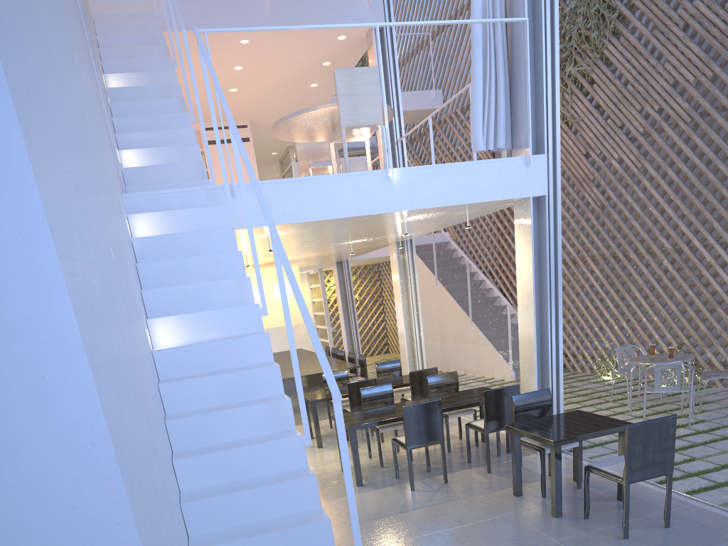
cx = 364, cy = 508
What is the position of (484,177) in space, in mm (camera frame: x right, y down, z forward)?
(531, -1458, 2577)

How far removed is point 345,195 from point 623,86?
2.99 m

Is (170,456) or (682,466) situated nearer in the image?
(170,456)

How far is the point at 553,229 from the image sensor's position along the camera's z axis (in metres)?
2.74

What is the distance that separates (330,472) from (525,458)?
1.06m

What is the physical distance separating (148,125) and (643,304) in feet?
11.5

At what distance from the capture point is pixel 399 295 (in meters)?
4.51

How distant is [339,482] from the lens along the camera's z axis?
3.10 meters

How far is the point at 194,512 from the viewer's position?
1.53 metres

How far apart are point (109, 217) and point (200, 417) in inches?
21.2

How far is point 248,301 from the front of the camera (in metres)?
2.04

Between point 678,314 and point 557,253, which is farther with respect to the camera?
point 678,314

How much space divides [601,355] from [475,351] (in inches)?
45.4

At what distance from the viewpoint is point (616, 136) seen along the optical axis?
13.9 feet

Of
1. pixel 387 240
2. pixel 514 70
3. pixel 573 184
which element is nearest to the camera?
pixel 514 70

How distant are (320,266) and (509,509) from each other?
5.19m

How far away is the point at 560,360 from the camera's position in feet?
9.71

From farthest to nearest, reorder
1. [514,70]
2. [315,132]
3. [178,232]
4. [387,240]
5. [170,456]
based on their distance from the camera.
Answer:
1. [387,240]
2. [315,132]
3. [514,70]
4. [178,232]
5. [170,456]

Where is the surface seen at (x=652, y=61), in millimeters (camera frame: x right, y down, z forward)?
(1888, -2925, 3830)

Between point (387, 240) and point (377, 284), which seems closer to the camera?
point (387, 240)

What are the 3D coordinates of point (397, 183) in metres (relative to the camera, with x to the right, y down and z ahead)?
(0.14, -1.38, 2.48)

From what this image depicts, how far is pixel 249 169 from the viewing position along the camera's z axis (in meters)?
1.63

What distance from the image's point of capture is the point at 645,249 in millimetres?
4295
